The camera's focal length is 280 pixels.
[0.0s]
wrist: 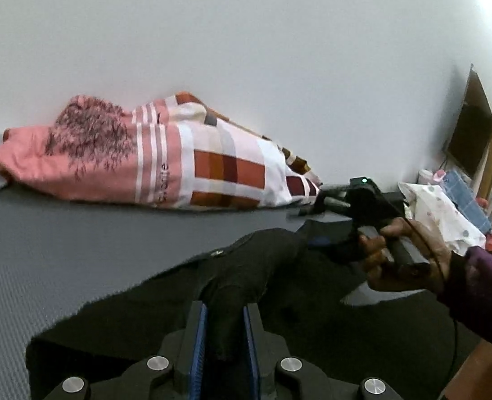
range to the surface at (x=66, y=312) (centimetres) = 22.1
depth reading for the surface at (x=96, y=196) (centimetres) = 40.5
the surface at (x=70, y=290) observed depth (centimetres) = 24.7
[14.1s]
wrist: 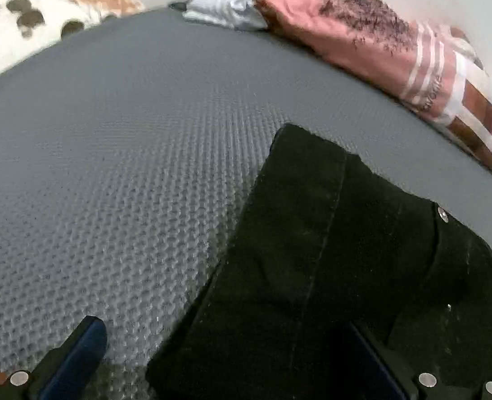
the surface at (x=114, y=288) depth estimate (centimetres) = 11.3
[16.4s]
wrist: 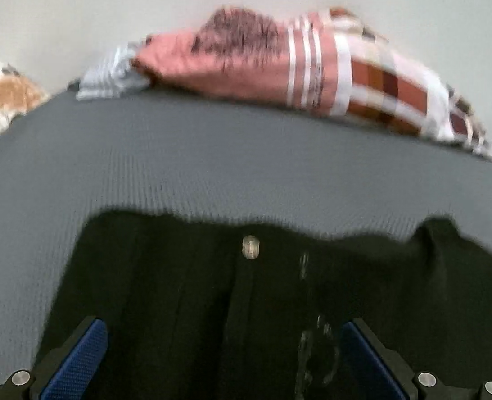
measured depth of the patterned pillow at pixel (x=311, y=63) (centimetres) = 37.8
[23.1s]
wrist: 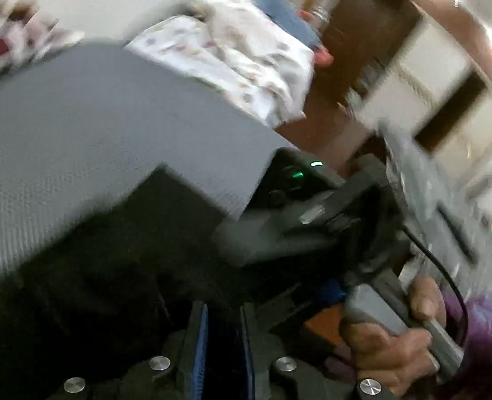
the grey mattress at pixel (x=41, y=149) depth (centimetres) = 24.3
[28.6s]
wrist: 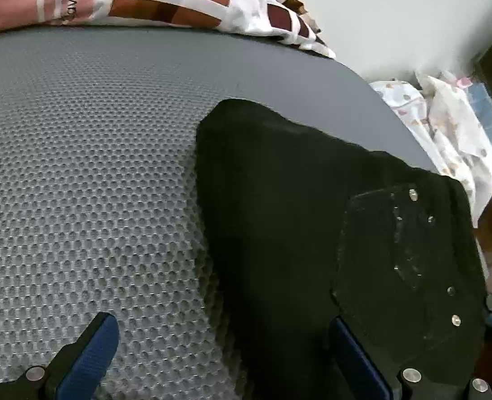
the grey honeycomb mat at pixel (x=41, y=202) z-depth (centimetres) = 12.2
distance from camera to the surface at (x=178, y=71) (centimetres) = 26.0
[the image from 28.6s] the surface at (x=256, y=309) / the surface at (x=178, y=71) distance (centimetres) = 24.4
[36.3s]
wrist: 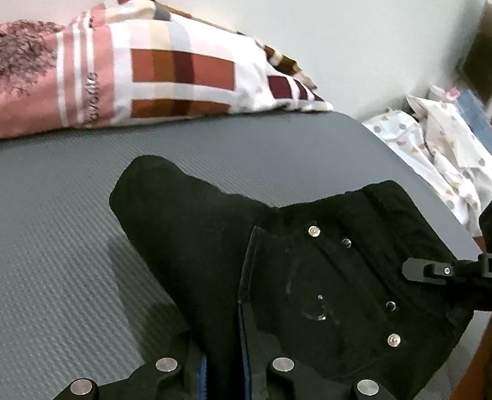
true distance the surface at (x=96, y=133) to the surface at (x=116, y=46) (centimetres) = 12.3
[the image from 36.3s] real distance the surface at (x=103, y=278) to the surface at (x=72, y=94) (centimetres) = 24.0
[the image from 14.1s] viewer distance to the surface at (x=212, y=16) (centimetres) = 41.3
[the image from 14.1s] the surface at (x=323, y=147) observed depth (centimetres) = 14.6
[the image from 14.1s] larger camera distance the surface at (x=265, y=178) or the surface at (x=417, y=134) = surface at (x=417, y=134)
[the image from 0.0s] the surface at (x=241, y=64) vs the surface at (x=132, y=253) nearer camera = surface at (x=132, y=253)
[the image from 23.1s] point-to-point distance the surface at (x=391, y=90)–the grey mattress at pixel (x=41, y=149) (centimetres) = 357.2
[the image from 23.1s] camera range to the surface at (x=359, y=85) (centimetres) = 307.8
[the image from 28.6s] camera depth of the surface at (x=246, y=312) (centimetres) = 11.9
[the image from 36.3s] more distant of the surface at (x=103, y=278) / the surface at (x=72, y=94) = surface at (x=72, y=94)
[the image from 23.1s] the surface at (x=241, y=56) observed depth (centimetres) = 77.3
